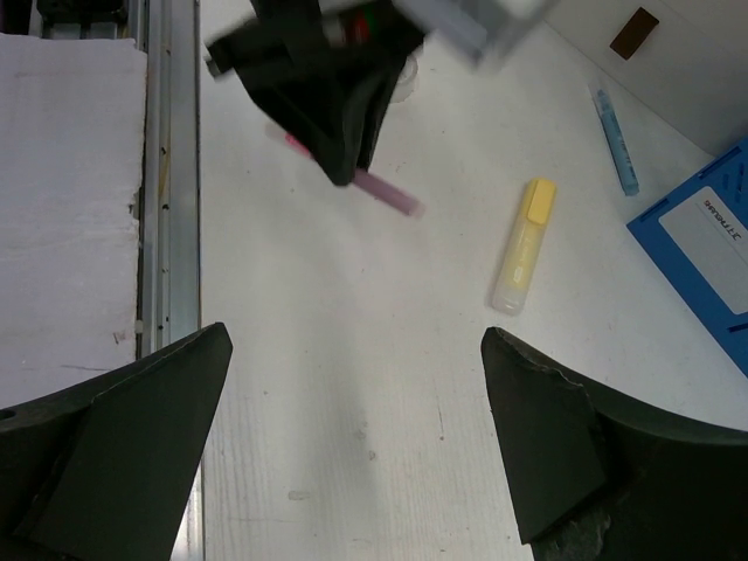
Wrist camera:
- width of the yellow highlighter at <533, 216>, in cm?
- 2.3 centimetres.
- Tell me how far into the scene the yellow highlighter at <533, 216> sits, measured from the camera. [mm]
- 352 millimetres.
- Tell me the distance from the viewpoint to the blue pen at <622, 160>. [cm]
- 38.8 centimetres.
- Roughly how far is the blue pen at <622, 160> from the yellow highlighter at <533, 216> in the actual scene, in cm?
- 11.0 centimetres.
